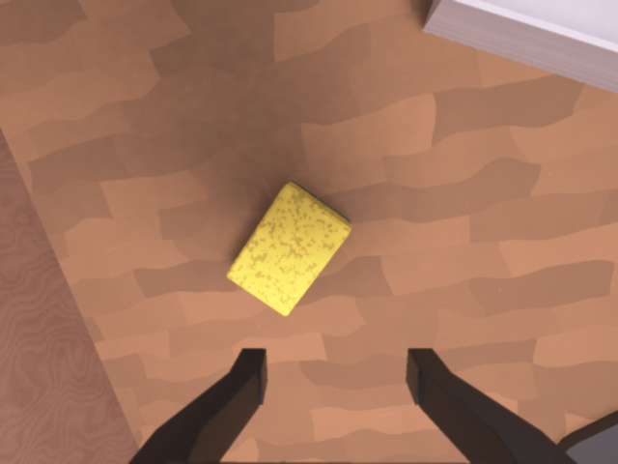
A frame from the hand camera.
Is pixel x=560, y=313 further back in the scene than pixel x=90, y=289?
[A] Yes [B] No
B
Is pixel x=35, y=293 further back in the scene than pixel x=425, y=61?
[A] Yes [B] No
A
Is the sponge at x=289, y=247 further back in the scene than pixel x=41, y=243?
[A] Yes [B] No
B
depth of pixel x=149, y=355
[A] 32.5 cm [B] 15.1 cm
A
What's the camera's distance to pixel x=341, y=443?
[A] 18.0 cm [B] 32.3 cm
B
